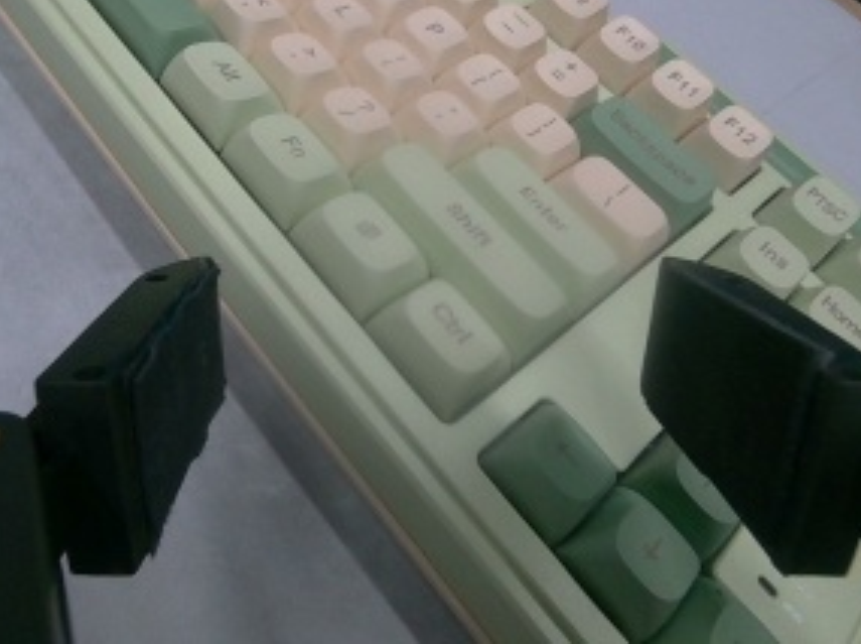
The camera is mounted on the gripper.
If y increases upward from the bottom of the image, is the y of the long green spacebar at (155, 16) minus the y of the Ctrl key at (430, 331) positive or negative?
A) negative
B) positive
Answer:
B
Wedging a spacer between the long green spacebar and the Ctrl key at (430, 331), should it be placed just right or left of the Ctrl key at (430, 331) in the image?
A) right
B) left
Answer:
B
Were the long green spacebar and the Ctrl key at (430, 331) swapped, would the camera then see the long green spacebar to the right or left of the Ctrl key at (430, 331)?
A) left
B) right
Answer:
B
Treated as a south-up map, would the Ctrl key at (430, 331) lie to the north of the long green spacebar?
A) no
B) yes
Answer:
B
